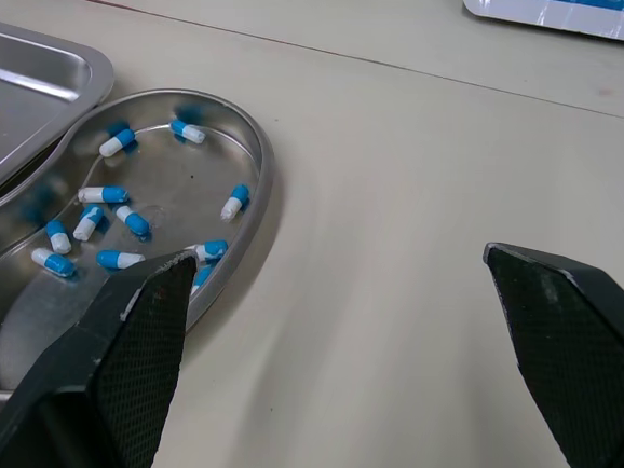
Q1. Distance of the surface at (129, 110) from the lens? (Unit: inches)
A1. 9.1 in

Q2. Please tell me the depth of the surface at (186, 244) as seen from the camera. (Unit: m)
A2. 0.196 m

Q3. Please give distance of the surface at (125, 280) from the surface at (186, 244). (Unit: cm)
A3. 12.5 cm

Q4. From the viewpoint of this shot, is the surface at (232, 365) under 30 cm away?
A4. Yep

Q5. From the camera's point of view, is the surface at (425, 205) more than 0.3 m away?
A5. Nope

